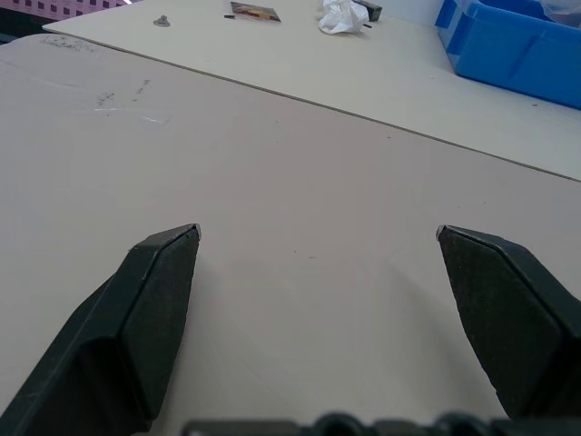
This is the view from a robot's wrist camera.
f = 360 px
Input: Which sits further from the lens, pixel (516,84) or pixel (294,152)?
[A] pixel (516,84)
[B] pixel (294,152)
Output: A
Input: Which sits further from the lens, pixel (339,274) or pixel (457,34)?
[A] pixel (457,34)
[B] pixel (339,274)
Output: A
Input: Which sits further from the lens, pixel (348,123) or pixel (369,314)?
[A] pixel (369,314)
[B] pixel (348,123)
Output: B
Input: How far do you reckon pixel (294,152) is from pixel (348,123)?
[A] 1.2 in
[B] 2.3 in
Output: B
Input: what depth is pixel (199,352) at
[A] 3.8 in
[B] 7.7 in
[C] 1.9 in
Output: A
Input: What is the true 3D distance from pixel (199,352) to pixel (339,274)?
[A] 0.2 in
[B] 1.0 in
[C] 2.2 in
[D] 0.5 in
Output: C
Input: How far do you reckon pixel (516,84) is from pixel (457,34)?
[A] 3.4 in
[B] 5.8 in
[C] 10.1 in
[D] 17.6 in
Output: A
